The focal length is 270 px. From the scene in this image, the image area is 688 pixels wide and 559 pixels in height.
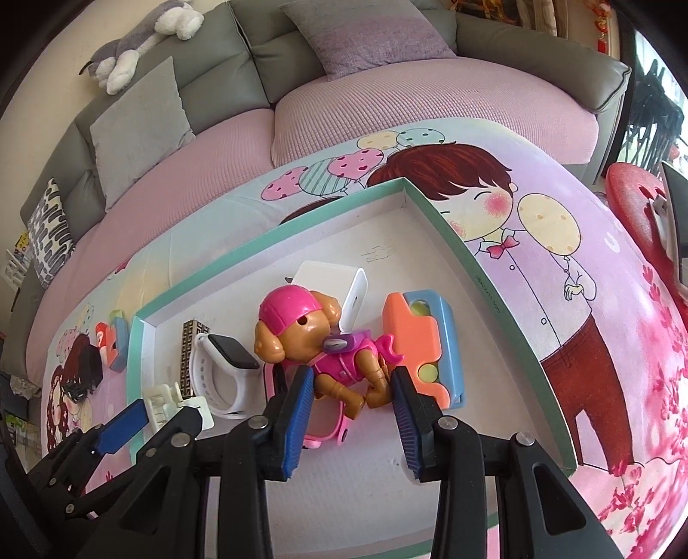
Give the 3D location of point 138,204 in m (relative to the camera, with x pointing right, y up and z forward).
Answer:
(-0.508, 0.241, 0.455)

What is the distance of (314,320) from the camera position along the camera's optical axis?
12.7 centimetres

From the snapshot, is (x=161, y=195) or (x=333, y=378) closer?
(x=333, y=378)

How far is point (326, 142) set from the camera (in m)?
0.357

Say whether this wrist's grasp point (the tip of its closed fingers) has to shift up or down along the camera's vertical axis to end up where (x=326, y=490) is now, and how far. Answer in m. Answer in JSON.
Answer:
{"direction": "down", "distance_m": 0.075}

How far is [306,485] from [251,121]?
0.777m

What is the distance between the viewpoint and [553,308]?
0.447 ft

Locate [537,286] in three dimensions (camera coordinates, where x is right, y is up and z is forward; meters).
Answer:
(0.128, 0.012, 0.146)

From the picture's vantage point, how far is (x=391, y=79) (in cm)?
40.9

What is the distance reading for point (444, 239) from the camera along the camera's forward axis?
0.562 feet

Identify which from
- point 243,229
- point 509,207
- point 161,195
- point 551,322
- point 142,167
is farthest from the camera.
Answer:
point 142,167

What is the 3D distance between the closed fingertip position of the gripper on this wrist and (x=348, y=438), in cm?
4.5

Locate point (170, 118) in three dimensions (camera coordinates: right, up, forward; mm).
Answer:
(-532, 553, 502)

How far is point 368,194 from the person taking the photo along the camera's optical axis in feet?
0.641

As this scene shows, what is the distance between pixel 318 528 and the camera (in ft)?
0.386

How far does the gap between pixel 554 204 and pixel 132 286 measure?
507 mm

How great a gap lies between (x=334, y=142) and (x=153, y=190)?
45.5 centimetres

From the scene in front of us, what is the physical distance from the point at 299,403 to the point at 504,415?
11.7cm

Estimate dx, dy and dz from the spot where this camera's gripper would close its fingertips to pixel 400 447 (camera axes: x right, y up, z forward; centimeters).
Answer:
(2.8, -4.5, 0.3)

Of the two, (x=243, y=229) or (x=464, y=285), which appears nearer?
(x=464, y=285)

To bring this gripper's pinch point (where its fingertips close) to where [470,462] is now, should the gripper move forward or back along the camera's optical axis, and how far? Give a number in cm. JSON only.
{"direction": "back", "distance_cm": 7.2}

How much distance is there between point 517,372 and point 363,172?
0.227 m

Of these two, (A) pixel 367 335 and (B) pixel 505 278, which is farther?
(B) pixel 505 278

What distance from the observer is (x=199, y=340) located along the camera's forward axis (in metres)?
0.160

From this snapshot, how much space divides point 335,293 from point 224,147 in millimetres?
515

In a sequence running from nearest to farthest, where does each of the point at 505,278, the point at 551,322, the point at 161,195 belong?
the point at 551,322 < the point at 505,278 < the point at 161,195

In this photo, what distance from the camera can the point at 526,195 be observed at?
18.0cm
